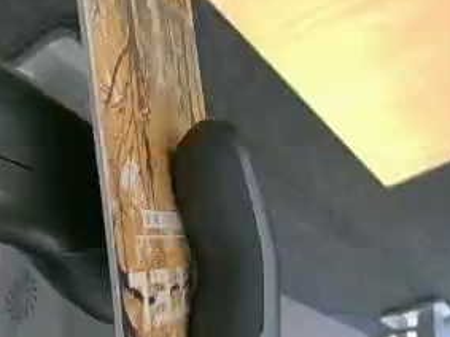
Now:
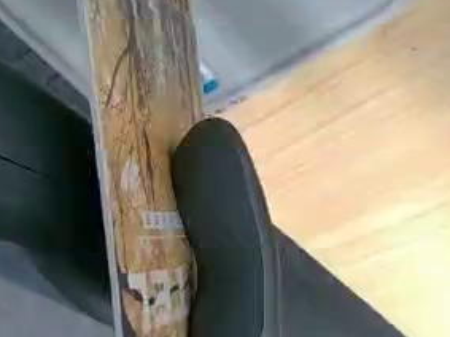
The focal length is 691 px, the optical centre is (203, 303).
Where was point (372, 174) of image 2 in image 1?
out of view
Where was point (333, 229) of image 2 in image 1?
out of view
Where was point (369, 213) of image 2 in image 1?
out of view
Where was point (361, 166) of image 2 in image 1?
out of view
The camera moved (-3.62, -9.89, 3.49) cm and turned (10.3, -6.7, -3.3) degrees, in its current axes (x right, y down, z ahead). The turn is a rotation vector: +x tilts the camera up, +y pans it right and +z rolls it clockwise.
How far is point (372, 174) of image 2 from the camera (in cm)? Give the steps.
Same point in image 1: out of view, so can't triangulate
Depth by eye ≈ 24.9 cm
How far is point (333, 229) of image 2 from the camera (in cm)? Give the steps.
Same point in image 1: out of view, so can't triangulate
Depth by eye ≈ 27.7 cm
